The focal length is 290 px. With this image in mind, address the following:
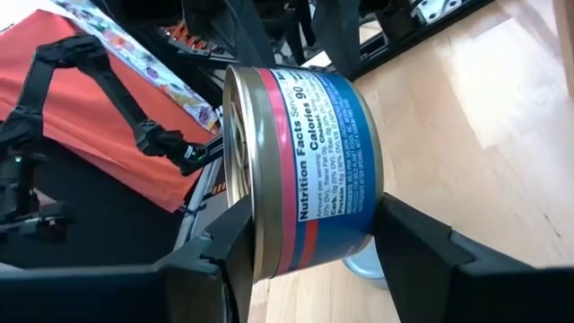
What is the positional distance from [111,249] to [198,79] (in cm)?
184.3

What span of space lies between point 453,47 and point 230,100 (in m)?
0.429

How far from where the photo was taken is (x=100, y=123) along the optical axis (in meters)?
2.040

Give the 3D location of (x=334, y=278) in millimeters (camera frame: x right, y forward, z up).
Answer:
(59, 336, -133)

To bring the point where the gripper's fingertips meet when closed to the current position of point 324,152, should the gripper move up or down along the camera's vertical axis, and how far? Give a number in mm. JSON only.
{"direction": "up", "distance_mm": 22}

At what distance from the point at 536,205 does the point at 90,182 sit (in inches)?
91.65

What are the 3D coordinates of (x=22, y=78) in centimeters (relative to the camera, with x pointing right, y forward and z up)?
(-166.6, 185.2, 54.1)

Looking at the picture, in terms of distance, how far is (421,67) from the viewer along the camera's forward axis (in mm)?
447

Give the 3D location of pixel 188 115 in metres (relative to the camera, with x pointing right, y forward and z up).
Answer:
(-0.881, 2.718, 0.444)

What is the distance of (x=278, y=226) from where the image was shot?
0.281 feet

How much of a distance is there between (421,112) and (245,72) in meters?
0.358

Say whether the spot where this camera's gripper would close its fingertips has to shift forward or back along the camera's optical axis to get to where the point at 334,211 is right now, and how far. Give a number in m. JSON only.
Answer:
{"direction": "back", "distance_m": 0.020}

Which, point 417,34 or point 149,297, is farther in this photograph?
point 417,34

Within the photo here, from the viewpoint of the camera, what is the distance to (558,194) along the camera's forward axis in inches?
9.49

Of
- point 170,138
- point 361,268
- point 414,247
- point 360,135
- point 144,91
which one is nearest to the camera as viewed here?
point 414,247

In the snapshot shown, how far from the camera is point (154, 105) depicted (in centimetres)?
248.3

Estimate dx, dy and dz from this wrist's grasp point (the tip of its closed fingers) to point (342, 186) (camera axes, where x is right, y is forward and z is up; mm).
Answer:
(7, -20, 12)

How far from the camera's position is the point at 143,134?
0.725 metres

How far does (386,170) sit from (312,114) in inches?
12.29

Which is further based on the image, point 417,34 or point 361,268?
point 417,34

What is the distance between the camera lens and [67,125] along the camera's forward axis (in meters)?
1.900

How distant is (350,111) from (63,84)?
2360 millimetres

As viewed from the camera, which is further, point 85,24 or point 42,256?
point 85,24

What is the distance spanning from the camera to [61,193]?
1.818 meters

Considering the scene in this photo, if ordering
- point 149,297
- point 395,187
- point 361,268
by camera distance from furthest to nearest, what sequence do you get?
point 395,187 → point 361,268 → point 149,297

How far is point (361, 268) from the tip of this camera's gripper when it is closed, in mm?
203

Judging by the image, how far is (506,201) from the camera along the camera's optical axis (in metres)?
0.264
